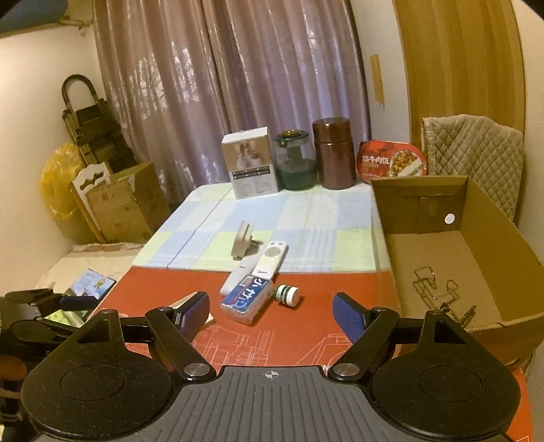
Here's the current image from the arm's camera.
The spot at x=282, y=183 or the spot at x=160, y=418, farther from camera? spot at x=282, y=183
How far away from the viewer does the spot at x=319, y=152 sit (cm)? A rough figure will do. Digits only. 68
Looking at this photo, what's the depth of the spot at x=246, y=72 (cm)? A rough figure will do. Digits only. 132
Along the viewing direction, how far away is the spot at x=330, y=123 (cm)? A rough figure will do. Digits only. 62
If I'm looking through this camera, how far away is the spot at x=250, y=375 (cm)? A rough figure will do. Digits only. 6
